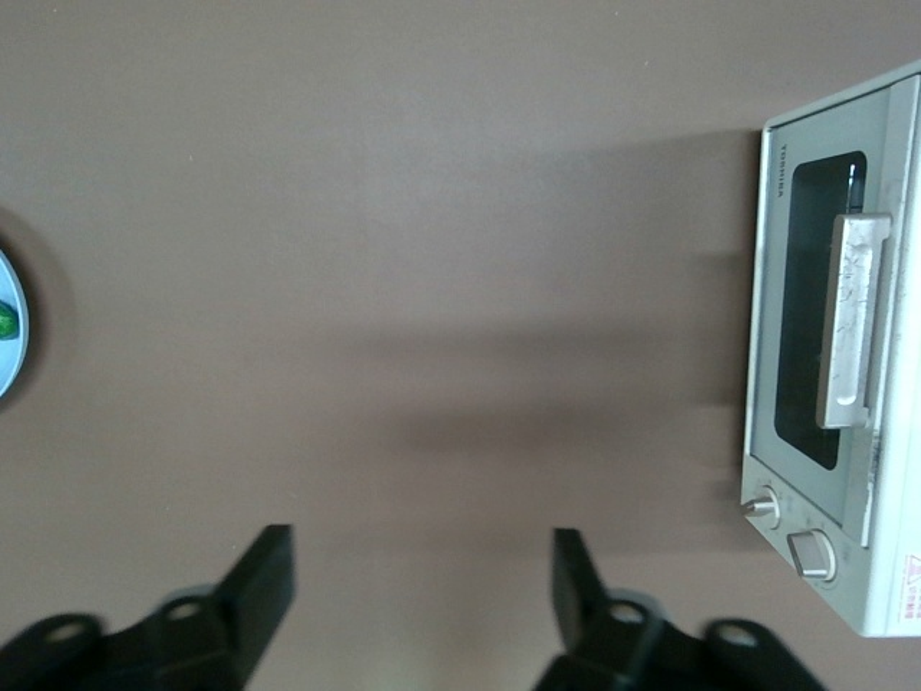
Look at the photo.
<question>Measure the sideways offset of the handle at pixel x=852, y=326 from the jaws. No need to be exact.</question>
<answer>About 10 inches right, I think.</answer>
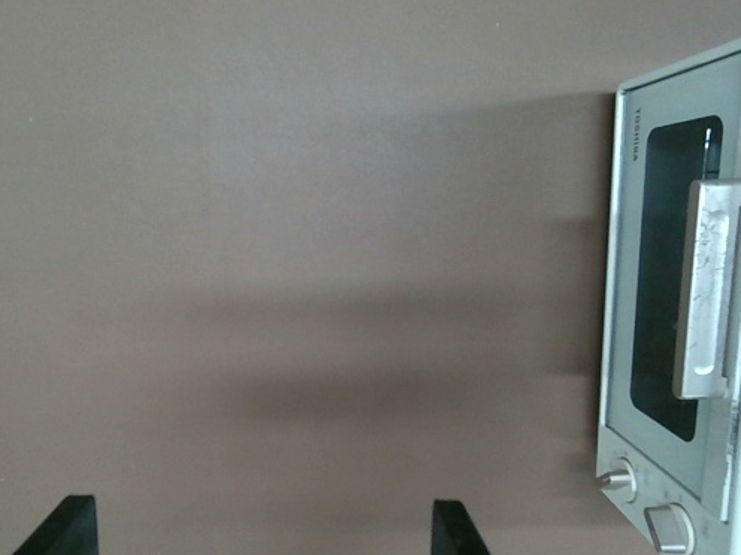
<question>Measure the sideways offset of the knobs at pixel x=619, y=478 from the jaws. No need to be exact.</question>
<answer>About 10 inches right, I think.</answer>
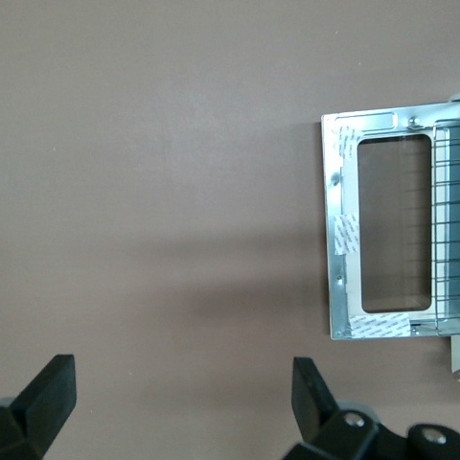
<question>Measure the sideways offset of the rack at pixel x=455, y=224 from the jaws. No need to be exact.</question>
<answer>About 12 inches right, I think.</answer>
